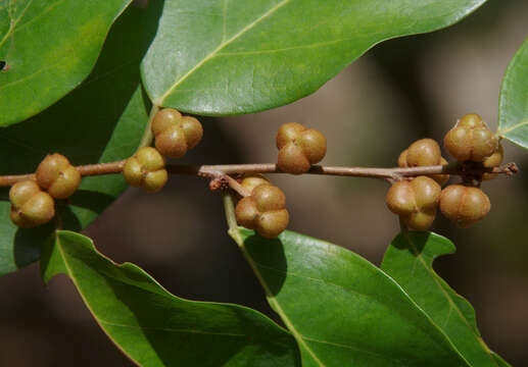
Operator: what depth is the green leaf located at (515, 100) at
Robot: 16.4 cm.
